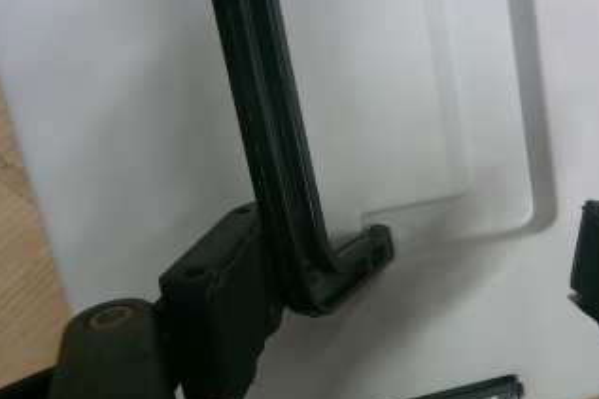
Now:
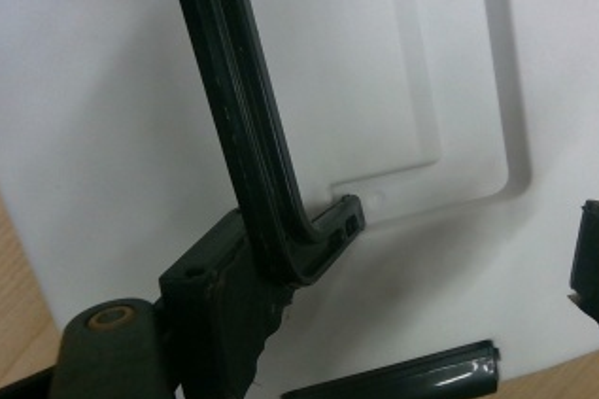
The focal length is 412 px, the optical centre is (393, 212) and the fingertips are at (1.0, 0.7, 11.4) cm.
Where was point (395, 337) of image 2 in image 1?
[417, 369]
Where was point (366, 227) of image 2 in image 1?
[394, 258]
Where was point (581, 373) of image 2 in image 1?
out of view
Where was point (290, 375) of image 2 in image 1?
out of view
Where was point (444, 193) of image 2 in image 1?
[473, 225]
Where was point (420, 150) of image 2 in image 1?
[450, 181]
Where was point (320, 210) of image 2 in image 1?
[347, 240]
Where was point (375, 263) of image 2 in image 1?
[401, 294]
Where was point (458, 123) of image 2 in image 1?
[485, 152]
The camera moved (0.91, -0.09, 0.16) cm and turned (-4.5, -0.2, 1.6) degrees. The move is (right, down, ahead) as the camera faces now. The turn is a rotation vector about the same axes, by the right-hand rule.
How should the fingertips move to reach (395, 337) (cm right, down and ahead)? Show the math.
Match in image 1: (417, 369)
Lens distortion: small
With the camera's turn undone = (417, 369) rotated by (4.5, 0.2, -1.6) degrees = (422, 332)
Parallax in x = 422 − 395 = 27 px
Pixels from centre = 422 − 393 = 29 px
Depth = (focal length × move right − pixels from centre × move ahead) ÷ parallax = (412 × 0.91 − 29 × 0.16) ÷ 27 = (374.92 − 4.64) ÷ 27 = 370.28 ÷ 27 = 13.7 cm
Right of the camera = (x − centre x) × depth ÷ focal length = (395 − 393) × 13.7 ÷ 412 = 0.1 cm
Down from the camera = (y − centre y) × depth ÷ focal length = (337 − 212) × 13.7 ÷ 412 = 4.2 cm
From the fingertips = (right, down, depth) − fingertips = (0.1, 4.2, 13.7) − (1.0, 0.7, 11.4) = (-0.9, 3.5, 2.3) cm
Is that point where the fingertips would close? no
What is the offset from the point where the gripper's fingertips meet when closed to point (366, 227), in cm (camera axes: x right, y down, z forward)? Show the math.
Match in image 1: (394, 258)
Lens distortion: small
With the camera's turn undone = (394, 258) rotated by (4.5, 0.2, -1.6) degrees = (396, 225)
Parallax in x = 396 − 366 = 30 px
Pixels from centre = 396 − 393 = 3 px
Depth = (focal length × move right − pixels from centre × move ahead) ÷ parallax = (412 × 0.91 − 3 × 0.16) ÷ 30 = (374.92 − 0.48) ÷ 30 = 374.44 ÷ 30 = 12.5 cm
Right of the camera = (x − centre x) × depth ÷ focal length = (366 − 393) × 12.5 ÷ 412 = -0.8 cm
Down from the camera = (y − centre y) × depth ÷ focal length = (227 − 212) × 12.5 ÷ 412 = 0.5 cm
From the fingertips = (right, down, depth) − fingertips = (-0.8, 0.5, 12.5) − (1.0, 0.7, 11.4) = (-1.8, -0.2, 1.1) cm
Is that point where the fingertips would close? maybe
